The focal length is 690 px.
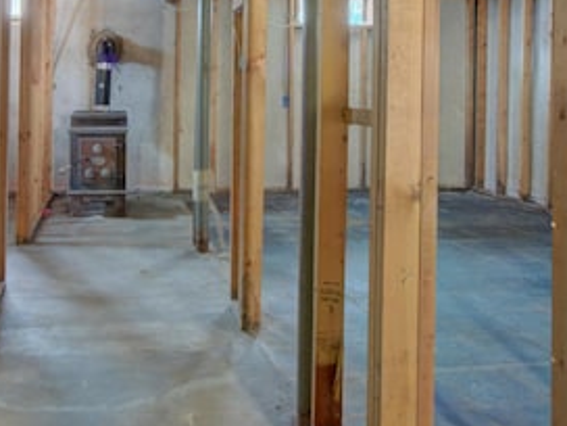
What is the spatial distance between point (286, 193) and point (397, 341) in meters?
6.27

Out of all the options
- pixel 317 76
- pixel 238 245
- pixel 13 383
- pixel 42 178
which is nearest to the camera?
pixel 317 76

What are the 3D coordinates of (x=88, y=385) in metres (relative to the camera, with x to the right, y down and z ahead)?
(-0.78, 0.67, 2.76)

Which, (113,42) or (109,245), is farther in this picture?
(113,42)

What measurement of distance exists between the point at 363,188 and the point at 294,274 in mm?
3805

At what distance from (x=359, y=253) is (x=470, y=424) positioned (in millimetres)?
2530

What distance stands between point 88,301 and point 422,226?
2.59 metres

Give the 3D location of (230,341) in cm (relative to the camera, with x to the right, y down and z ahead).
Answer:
(-26, 59, 330)

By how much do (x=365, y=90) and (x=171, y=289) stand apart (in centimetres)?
465

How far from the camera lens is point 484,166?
27.1 ft

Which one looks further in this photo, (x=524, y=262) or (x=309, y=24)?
(x=524, y=262)

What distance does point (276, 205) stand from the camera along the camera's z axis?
23.5 ft

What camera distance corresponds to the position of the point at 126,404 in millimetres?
2604

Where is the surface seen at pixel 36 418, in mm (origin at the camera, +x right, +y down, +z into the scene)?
(-878, 716, 2466)

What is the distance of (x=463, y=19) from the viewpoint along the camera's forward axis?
810cm

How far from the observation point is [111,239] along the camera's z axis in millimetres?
5445

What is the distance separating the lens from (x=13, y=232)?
548 cm

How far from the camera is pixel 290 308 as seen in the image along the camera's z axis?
380 centimetres

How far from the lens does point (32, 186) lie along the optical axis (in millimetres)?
5591

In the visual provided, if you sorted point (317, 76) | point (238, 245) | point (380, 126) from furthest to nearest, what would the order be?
point (238, 245)
point (317, 76)
point (380, 126)

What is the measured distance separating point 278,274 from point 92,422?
218 cm

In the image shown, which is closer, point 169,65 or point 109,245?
point 109,245

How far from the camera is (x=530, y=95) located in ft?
23.9
